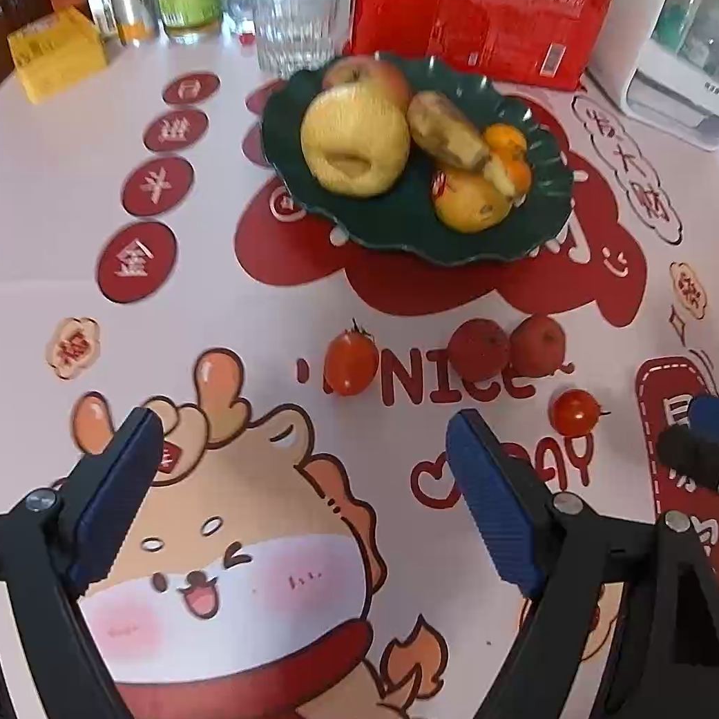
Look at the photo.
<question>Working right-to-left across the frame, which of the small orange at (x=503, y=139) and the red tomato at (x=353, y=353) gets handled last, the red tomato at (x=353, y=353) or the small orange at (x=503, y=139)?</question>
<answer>The red tomato</answer>
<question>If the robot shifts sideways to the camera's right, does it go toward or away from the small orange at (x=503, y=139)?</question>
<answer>Toward</answer>
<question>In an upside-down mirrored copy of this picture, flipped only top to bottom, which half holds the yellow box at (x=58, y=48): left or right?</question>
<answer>Left</answer>
